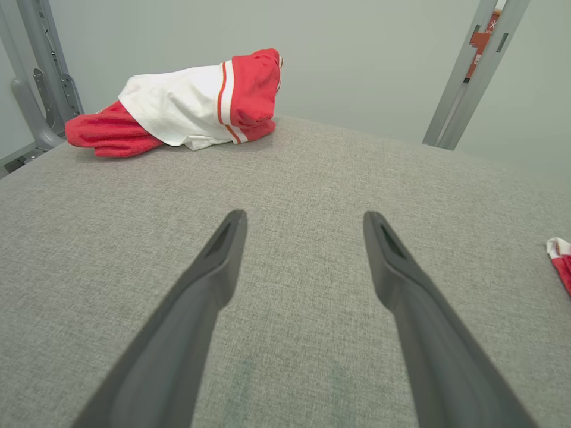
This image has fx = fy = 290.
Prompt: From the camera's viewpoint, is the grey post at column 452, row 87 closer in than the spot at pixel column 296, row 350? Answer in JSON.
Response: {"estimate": false}

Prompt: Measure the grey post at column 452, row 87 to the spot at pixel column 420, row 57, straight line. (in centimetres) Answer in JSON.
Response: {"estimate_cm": 9.8}

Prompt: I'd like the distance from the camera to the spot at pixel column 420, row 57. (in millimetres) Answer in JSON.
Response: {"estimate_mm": 578}

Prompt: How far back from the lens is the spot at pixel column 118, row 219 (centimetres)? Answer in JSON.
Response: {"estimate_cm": 22.8}

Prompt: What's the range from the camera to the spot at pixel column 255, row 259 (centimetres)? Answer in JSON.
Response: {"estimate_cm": 20.8}

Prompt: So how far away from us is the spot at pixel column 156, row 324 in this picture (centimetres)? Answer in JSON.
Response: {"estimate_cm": 6.5}

